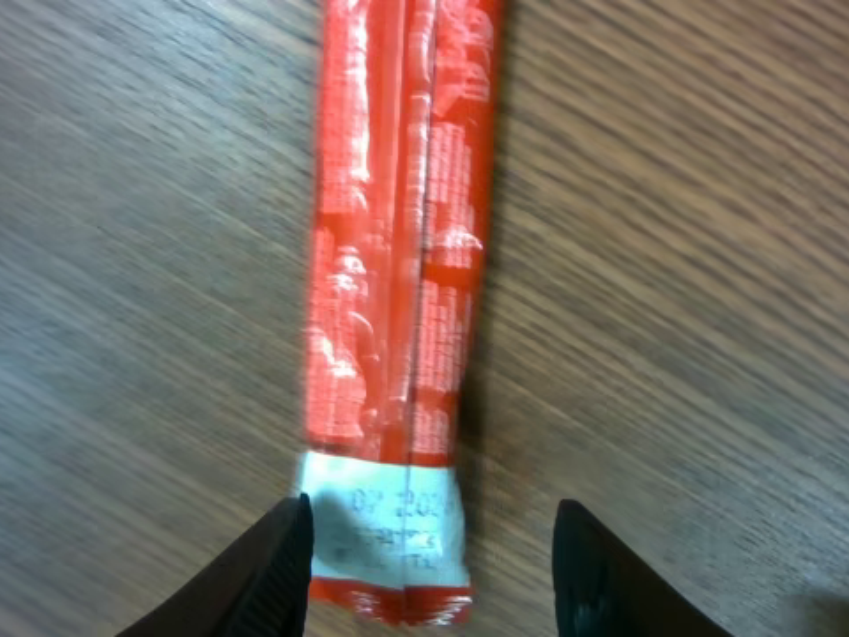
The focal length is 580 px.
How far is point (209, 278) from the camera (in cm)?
10.7
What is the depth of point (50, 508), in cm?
11.3
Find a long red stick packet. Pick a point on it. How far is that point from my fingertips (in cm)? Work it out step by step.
Where the fingertips would meet: at (430, 527), depth ≈ 9.5 cm
Long red stick packet: at (398, 266), depth ≈ 9.8 cm
Forward = object depth - fingertip depth = 9.8 - 9.5 = 0.3 cm
Right of the fingertips ≈ -0.5 cm
Down from the fingertips ≈ -4.3 cm
Distance = √(forward² + right² + down²) = √(0.3² + (-0.5)² + (-4.3)²) = 4.3 cm
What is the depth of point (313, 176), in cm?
10.5
